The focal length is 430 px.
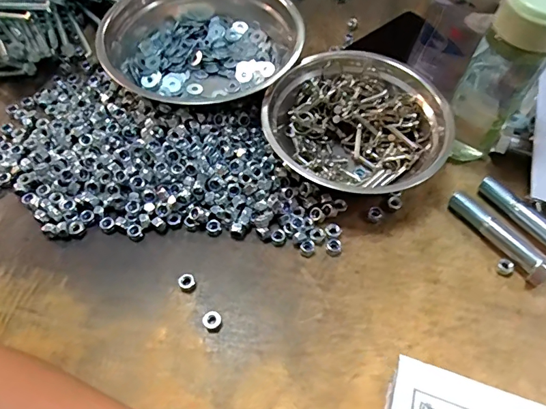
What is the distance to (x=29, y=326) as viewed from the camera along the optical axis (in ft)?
1.36

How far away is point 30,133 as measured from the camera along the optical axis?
1.679 feet

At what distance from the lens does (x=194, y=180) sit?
1.539 ft

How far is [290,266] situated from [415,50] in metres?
0.31

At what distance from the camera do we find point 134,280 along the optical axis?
438mm

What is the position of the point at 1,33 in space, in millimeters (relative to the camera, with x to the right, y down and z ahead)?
(-382, -240, 605)

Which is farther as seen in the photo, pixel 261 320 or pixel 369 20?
pixel 369 20

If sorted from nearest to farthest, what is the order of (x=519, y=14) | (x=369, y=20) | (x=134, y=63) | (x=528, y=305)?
(x=519, y=14), (x=528, y=305), (x=134, y=63), (x=369, y=20)

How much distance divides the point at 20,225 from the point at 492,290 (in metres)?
0.50

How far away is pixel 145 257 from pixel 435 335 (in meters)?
0.30

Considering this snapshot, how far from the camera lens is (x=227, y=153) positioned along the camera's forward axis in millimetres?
478

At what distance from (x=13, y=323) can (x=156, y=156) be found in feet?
0.70

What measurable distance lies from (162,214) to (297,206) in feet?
0.48

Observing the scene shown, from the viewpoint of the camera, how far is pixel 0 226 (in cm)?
46.2

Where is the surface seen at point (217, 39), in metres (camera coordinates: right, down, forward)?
(-0.079, -0.234, 0.610)

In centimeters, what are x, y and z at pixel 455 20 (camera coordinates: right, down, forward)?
(26.7, -26.9, 62.7)

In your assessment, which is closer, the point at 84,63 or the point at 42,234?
the point at 42,234

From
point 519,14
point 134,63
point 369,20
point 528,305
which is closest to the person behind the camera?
point 519,14

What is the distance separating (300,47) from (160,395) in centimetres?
41.5

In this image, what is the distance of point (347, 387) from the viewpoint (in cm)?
39.0

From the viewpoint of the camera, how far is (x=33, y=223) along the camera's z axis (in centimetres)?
46.0

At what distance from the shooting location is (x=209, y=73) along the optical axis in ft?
1.97

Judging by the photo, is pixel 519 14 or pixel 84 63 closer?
pixel 519 14
